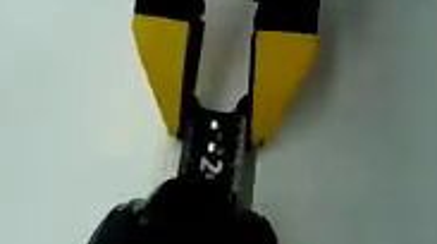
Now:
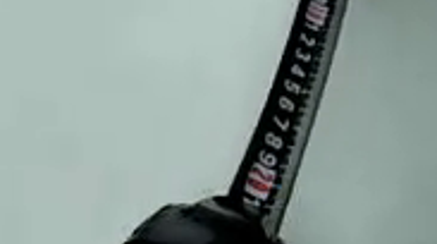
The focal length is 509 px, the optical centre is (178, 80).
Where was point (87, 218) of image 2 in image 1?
[39, 226]
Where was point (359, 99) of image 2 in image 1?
hidden
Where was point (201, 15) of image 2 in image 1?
out of view
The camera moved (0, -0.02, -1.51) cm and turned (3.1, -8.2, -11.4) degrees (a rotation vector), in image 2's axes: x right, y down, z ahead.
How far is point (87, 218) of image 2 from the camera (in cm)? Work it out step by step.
Match in image 1: (39, 226)
Lens distortion: too large to triangulate
Depth ≈ 20.4 cm
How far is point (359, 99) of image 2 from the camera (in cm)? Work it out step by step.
Match in image 1: hidden, so can't triangulate
Depth ≈ 23.3 cm
